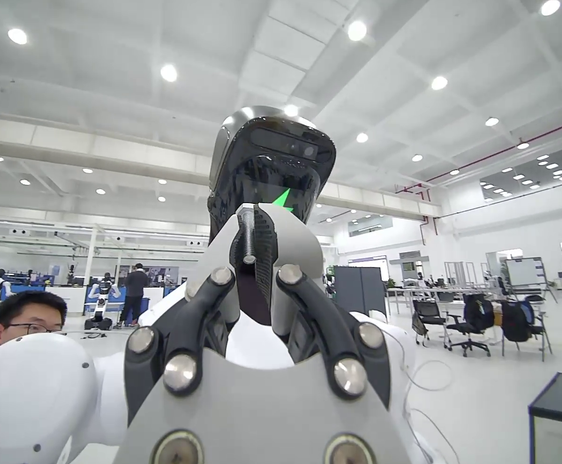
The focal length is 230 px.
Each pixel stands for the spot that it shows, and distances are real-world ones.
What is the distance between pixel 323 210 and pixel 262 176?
6.373 meters

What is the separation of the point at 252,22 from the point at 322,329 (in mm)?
3782

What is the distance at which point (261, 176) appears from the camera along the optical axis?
28.7 cm

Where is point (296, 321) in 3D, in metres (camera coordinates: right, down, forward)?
(0.005, 0.034, 0.087)

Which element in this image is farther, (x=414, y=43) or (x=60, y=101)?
(x=60, y=101)

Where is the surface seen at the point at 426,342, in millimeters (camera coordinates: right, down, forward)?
(2051, 1574, 3276)

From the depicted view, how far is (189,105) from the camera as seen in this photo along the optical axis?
3.692 metres

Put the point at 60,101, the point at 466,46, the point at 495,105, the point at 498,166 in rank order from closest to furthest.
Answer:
1. the point at 466,46
2. the point at 60,101
3. the point at 495,105
4. the point at 498,166

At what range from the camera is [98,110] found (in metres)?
3.624

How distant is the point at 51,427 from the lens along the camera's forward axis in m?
0.174

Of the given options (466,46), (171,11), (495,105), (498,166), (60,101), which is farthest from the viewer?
(498,166)

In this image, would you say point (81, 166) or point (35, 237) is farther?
point (35, 237)

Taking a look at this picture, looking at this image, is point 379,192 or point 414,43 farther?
point 379,192

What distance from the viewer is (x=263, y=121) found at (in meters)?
0.257

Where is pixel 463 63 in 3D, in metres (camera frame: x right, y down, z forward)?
(2.756, -2.525, 3.165)

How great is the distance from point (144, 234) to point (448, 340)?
659.2 cm

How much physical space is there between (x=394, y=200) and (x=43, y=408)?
721.2 centimetres

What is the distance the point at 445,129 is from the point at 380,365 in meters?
5.849

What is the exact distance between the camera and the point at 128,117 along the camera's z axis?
12.533ft

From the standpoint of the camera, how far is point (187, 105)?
369.1 cm

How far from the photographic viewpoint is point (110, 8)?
2306mm

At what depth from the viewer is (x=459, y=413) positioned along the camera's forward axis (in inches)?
68.90

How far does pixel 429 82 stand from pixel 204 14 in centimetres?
351.3
